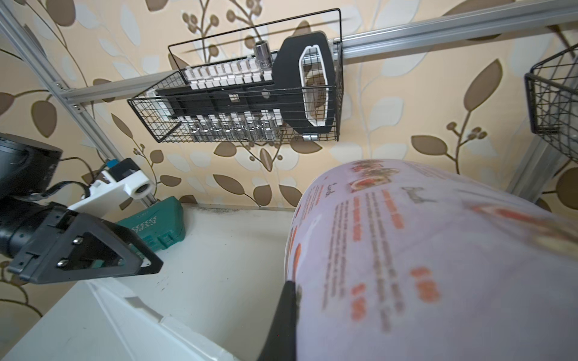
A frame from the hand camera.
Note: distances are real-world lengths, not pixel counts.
**So how far is the spot at (246, 278) from the spot at (232, 73)?**
44.2 cm

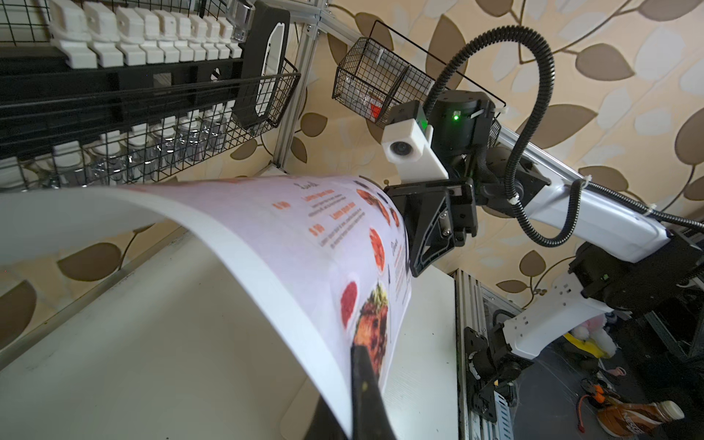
**So how far is the spot at (303, 92) from the spot at (500, 101)?**
53.4 cm

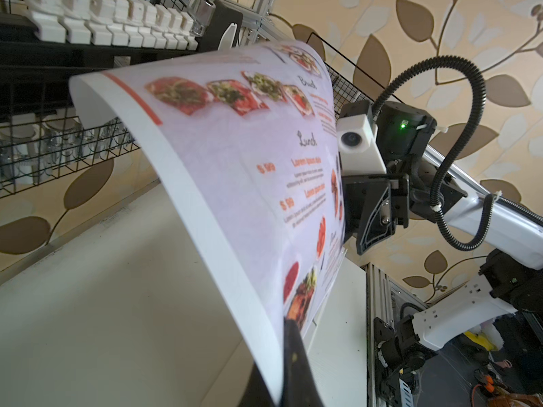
**So how far is the spot at (268, 337) from the spot at (133, 95)?**
7.9 cm

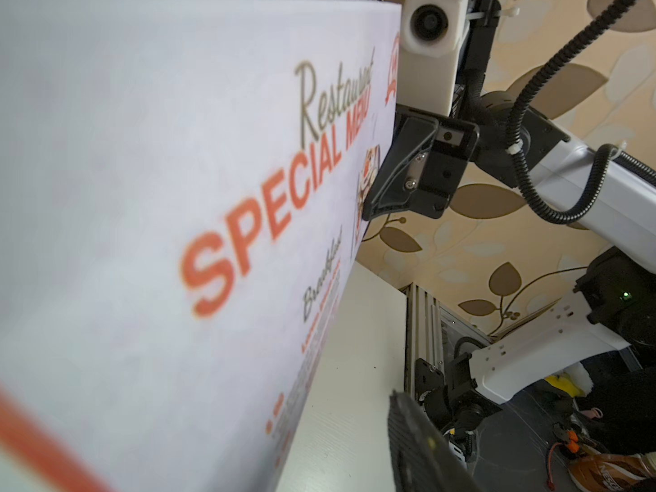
**So how far is the spot at (456, 167) from the spot at (249, 158)?**
22.8 cm

